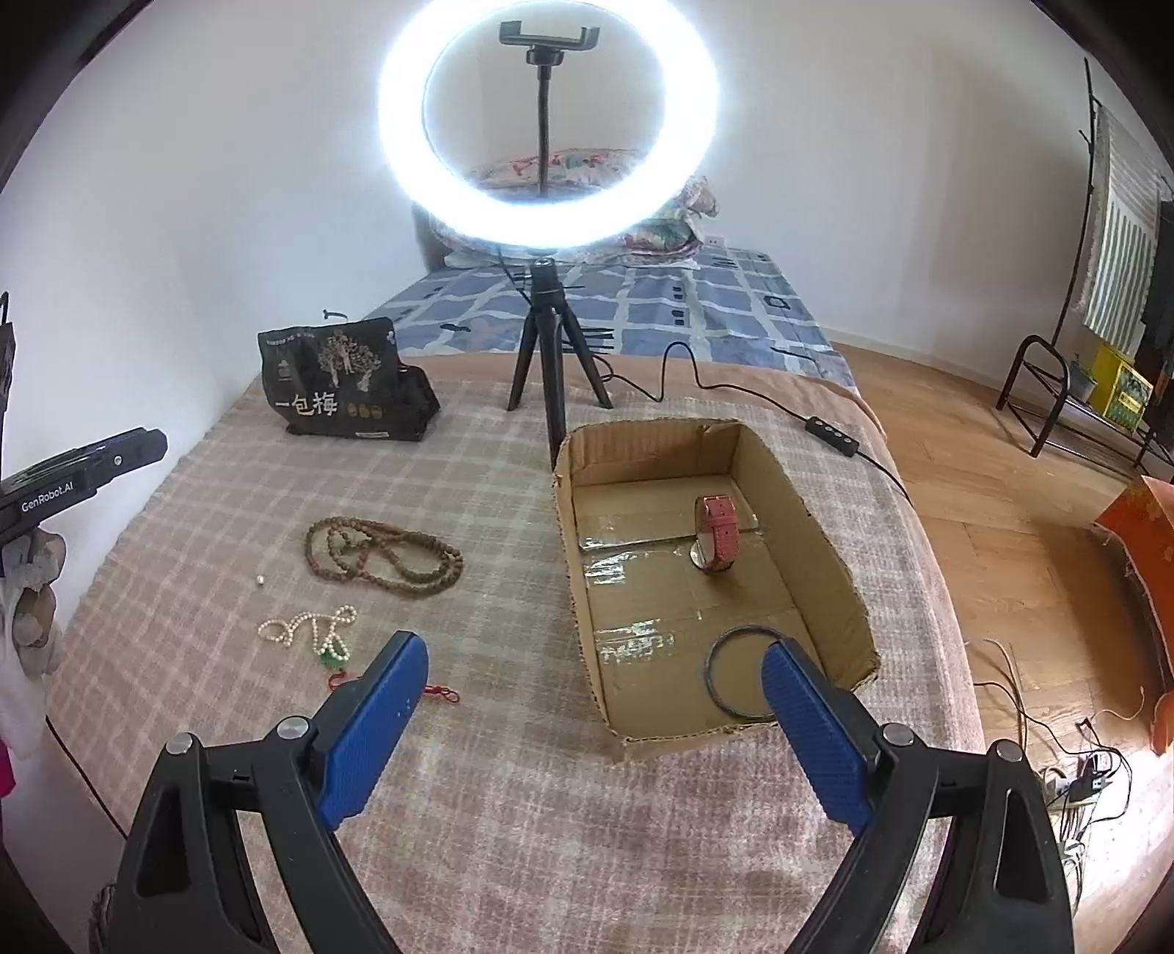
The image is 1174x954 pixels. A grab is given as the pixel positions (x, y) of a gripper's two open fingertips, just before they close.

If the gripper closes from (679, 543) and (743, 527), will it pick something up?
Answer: Yes

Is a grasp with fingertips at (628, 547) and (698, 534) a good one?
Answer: No

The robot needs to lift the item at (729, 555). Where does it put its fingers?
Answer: [[678, 517], [748, 561]]

